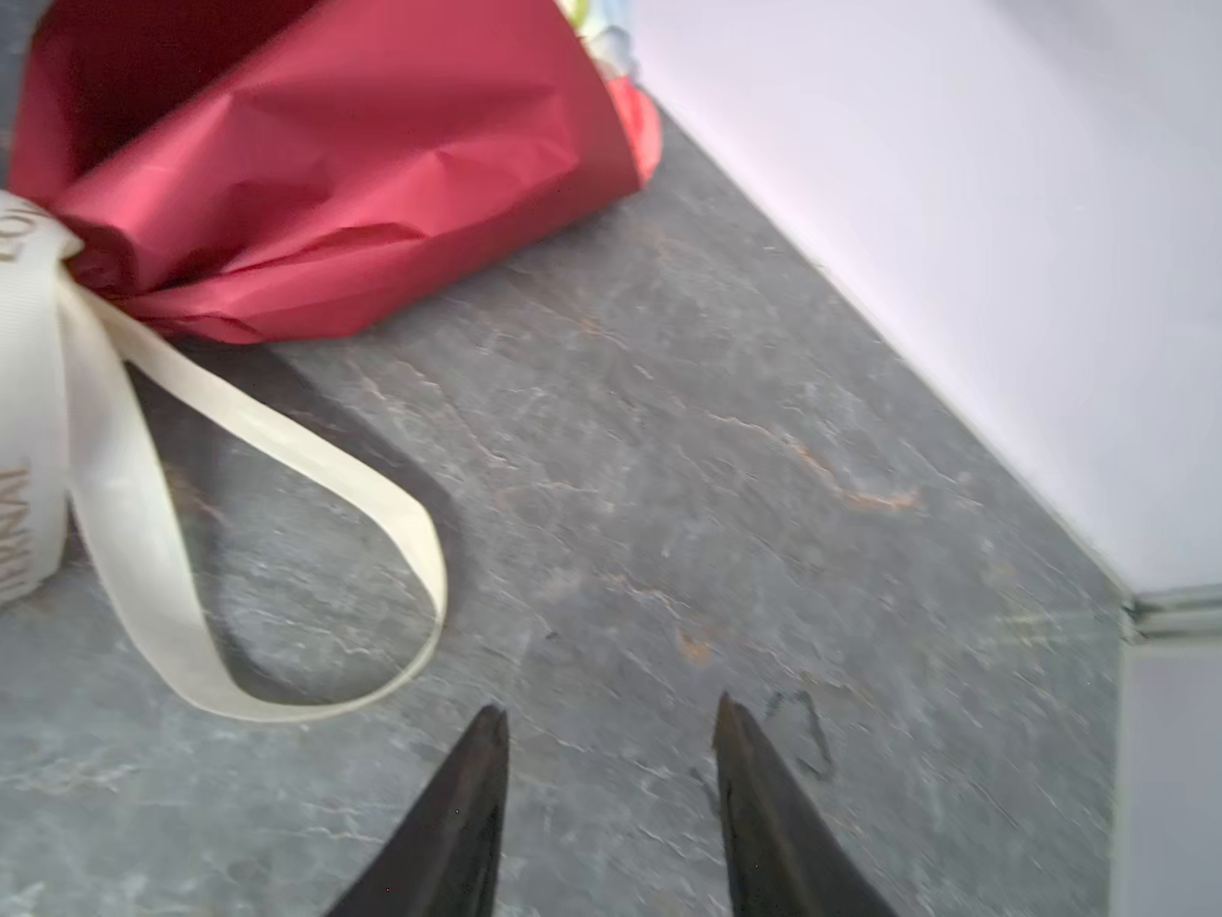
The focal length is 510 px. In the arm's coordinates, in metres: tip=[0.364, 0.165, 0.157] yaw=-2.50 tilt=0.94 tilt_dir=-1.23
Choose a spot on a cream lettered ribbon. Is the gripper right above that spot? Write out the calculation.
Cream lettered ribbon: pixel (36, 428)
Spot straight below the gripper: (475, 707)
Error right in the picture ≈ -0.142 m
Error up in the picture ≈ 0.072 m
Picture right, in the arm's axes = (cos(yaw), sin(yaw)) = (cos(-2.50), sin(-2.50)) = (-0.801, -0.598)
Picture up, in the arm's axes = (-sin(yaw), cos(yaw)) = (0.598, -0.801)
Move = error right × picture right + error up × picture up = -0.142 × (-0.801, -0.598) + 0.072 × (0.598, -0.801) = (0.157, 0.027) m
Goal = tip + move = (0.364, 0.165) + (0.157, 0.027) = (0.521, 0.192) m
Distance to move = √(0.157² + 0.027²) = 0.159 m
Lined up (within 0.02 m)? 0.159 ≥ 0.02, so no
